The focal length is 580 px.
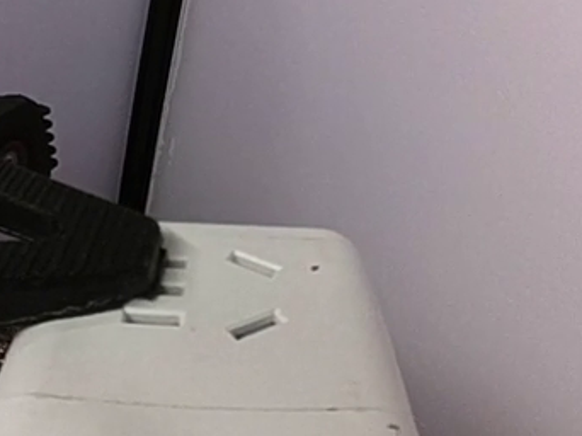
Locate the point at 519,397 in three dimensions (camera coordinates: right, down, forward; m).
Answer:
(0.223, 0.172, 0.519)

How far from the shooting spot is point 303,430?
0.07m

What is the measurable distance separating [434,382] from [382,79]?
1.005ft

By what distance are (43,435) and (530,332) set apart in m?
0.52

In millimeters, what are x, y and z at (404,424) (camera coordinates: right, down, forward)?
(15, 26, 71)

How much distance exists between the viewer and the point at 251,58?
0.64 metres

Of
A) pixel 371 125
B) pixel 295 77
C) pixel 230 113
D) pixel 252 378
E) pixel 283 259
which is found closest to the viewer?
pixel 252 378

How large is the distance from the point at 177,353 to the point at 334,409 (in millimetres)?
22

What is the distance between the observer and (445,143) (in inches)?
20.56

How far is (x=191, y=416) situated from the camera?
0.220ft

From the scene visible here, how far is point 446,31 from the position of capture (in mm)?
495

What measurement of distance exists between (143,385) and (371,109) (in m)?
0.52

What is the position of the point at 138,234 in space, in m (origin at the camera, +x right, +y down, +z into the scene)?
(-0.023, 0.003, 0.086)

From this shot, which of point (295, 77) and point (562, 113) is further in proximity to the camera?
point (295, 77)

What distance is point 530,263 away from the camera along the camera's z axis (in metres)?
0.49

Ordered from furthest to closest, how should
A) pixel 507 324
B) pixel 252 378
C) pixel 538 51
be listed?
pixel 507 324 → pixel 538 51 → pixel 252 378

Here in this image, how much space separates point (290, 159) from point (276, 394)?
0.57 metres

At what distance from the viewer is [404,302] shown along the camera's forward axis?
1.909 ft

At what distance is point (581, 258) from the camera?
463mm

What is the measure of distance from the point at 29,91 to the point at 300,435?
2.137 feet

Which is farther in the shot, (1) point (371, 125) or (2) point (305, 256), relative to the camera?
(1) point (371, 125)

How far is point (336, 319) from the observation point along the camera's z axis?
8.4 cm

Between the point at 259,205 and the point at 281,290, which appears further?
the point at 259,205
